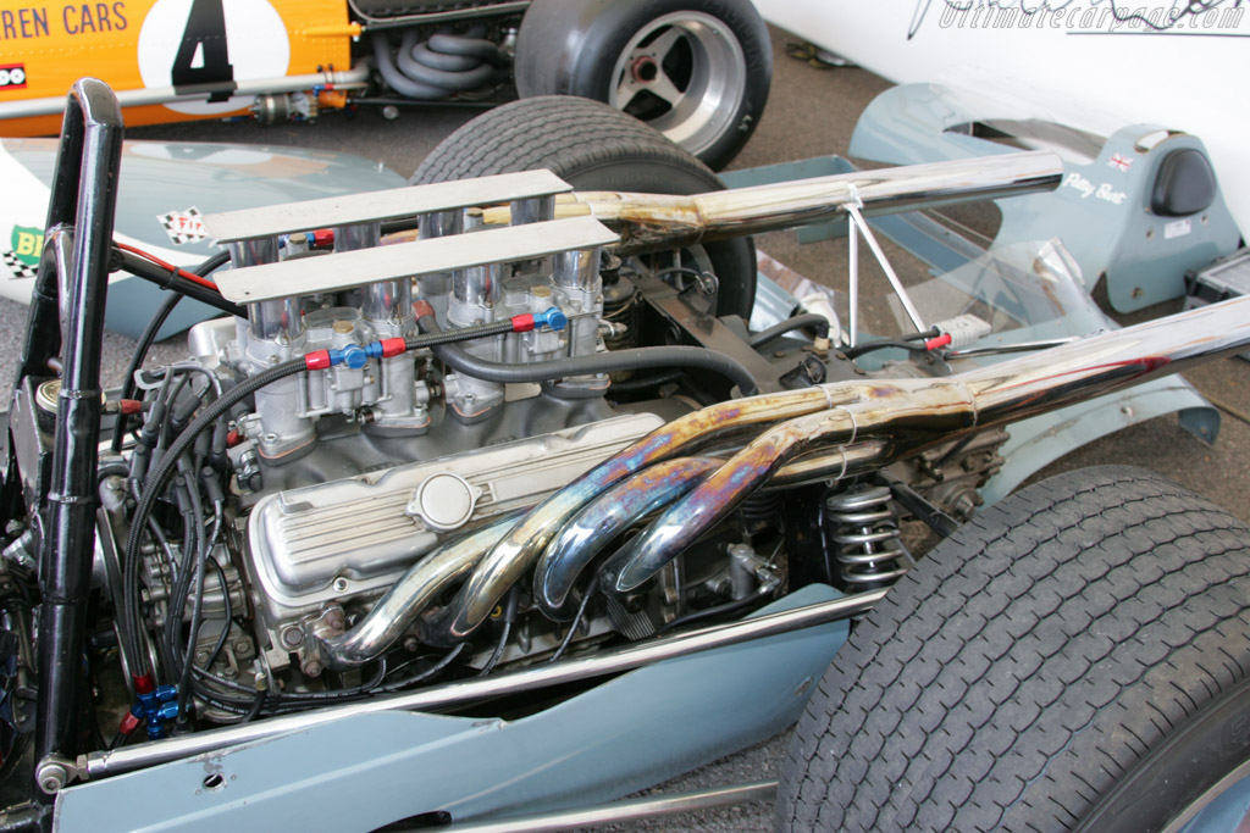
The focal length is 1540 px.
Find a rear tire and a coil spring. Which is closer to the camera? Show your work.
Rear tire: pixel (590, 166), depth ≈ 224.7 cm
Coil spring: pixel (867, 537), depth ≈ 183.0 cm
Depths: 183.0 < 224.7
Answer: coil spring
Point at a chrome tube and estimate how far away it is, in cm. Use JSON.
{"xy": [482, 683], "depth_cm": 163.9}
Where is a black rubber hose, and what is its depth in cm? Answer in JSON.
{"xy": [209, 420], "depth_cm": 161.4}
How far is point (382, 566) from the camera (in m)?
1.662
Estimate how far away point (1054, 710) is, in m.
1.529
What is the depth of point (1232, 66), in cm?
319.6
